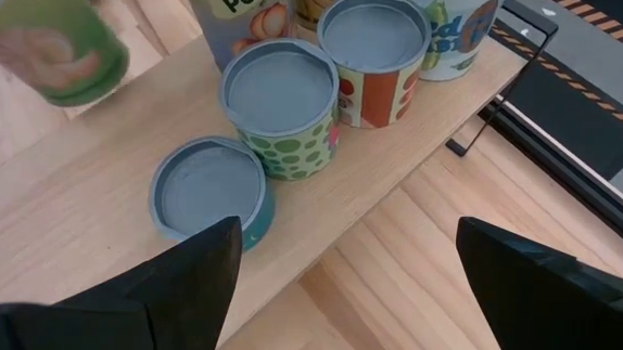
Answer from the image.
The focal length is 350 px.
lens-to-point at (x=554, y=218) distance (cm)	35
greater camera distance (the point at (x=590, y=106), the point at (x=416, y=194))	point at (x=590, y=106)
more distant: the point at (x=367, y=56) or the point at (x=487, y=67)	point at (x=487, y=67)
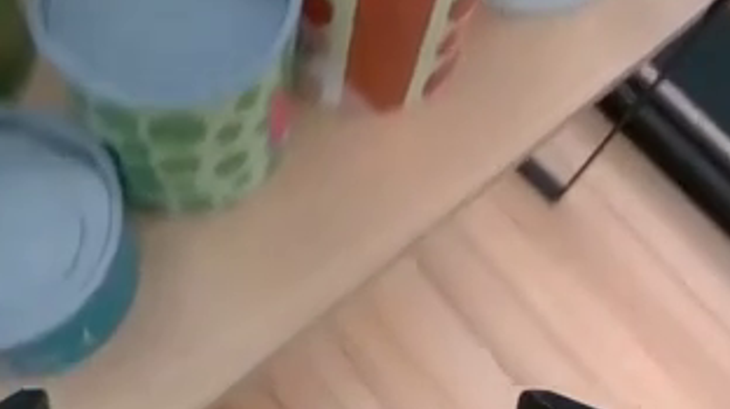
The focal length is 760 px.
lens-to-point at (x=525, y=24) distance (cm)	25
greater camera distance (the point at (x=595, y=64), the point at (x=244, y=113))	point at (x=595, y=64)
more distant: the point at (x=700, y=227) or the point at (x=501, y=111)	point at (x=700, y=227)
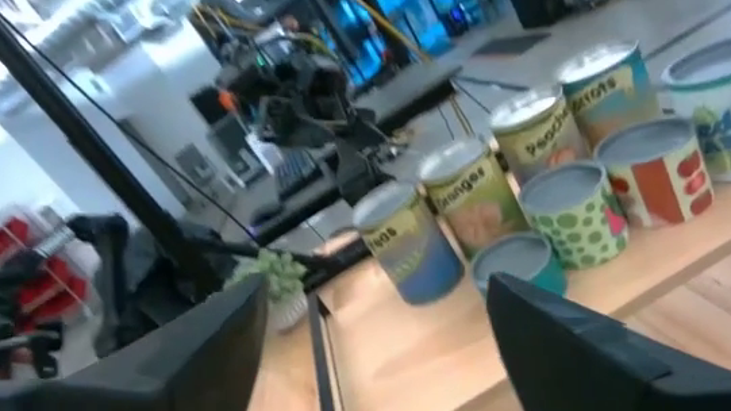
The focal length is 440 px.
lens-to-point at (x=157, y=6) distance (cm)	449
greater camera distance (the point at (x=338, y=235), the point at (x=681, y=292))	point at (x=338, y=235)
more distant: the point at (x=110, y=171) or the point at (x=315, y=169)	point at (x=315, y=169)
